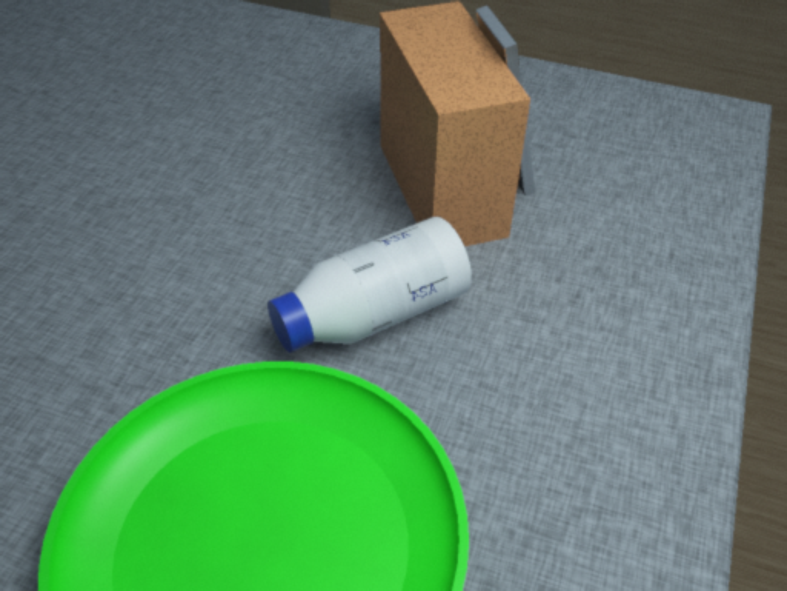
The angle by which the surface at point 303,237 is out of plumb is 90 deg.
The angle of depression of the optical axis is 47 deg.
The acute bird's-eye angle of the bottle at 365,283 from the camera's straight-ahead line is 59 deg.
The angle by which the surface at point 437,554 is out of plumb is 60 deg.
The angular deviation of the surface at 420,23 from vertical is 90 deg.
